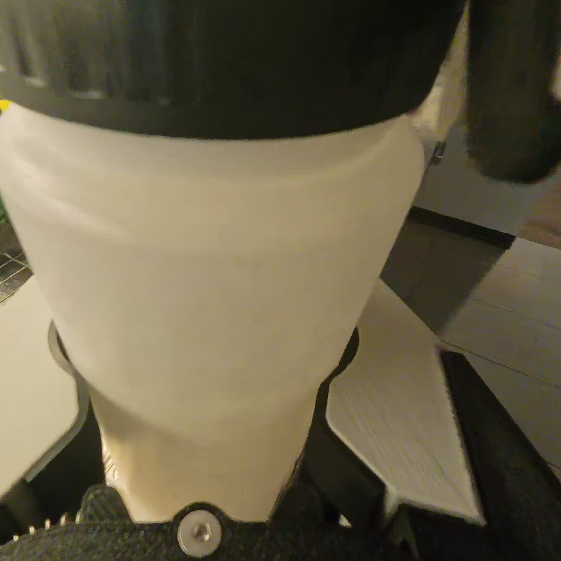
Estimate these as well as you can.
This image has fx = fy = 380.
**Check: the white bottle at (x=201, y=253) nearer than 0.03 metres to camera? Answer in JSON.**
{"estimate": false}

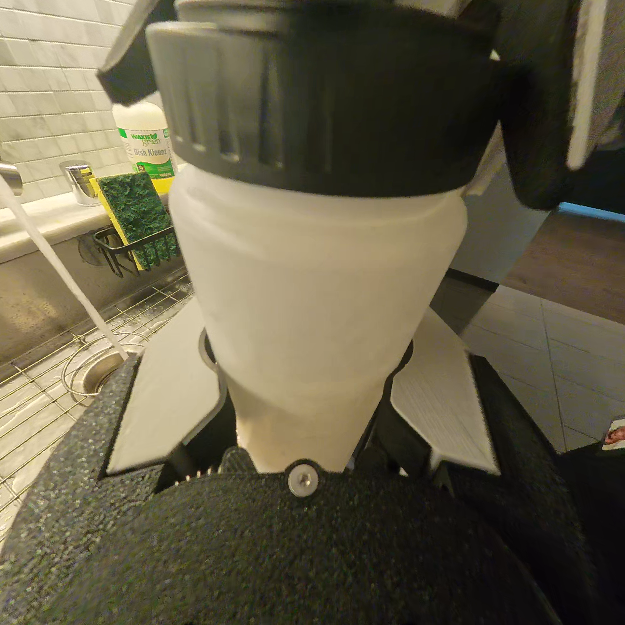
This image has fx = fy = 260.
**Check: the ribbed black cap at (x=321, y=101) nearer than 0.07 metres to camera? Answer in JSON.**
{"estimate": true}

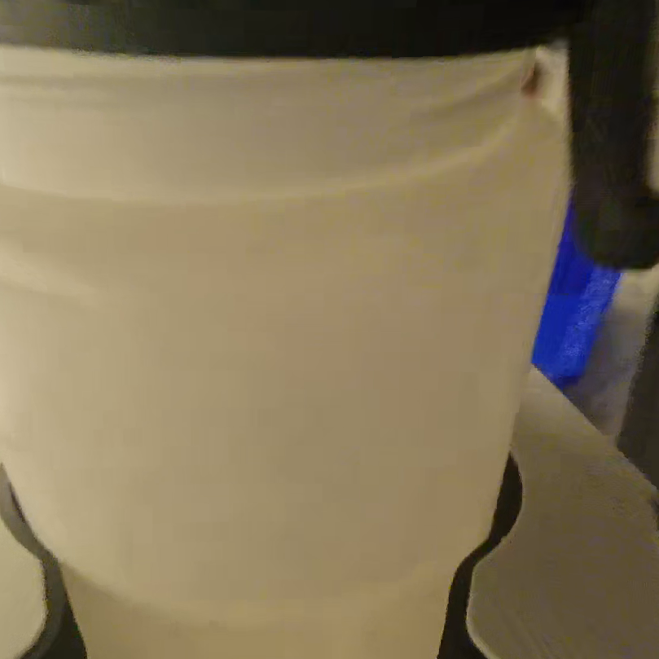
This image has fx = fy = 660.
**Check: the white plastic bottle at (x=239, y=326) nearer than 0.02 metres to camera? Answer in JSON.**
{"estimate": false}

